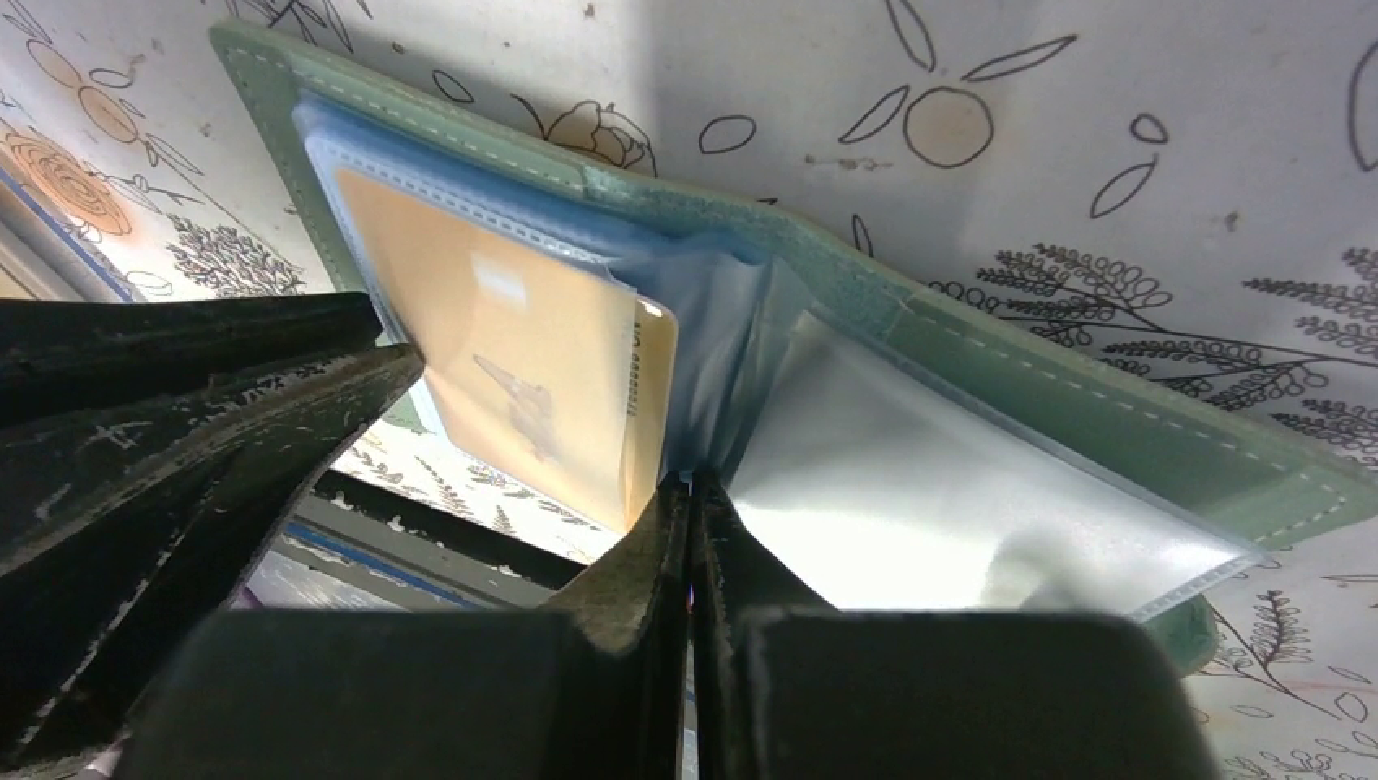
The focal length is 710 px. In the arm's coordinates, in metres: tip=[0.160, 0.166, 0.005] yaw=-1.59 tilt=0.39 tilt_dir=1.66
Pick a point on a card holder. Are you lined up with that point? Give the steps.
Card holder: pixel (1040, 382)
Where the gripper would land: (697, 473)
Gap right in the picture ≈ 0.050 m
Gap up in the picture ≈ 0.058 m
Picture right, in the arm's axes = (cos(yaw), sin(yaw)) = (cos(-1.59), sin(-1.59)) = (-0.019, -1.000)
Picture up, in the arm's axes = (-sin(yaw), cos(yaw)) = (1.000, -0.019)
Move = gap right · picture right + gap up · picture up = 0.050 · (-0.019, -1.000) + 0.058 · (1.000, -0.019) = (0.057, -0.051) m
Goal = tip + move = (0.160, 0.166) + (0.057, -0.051) = (0.217, 0.115) m
Distance to move = √(0.057² + (-0.051)²) = 0.076 m
Lined up (within 0.02 m)? 0.076 ≥ 0.02, so no
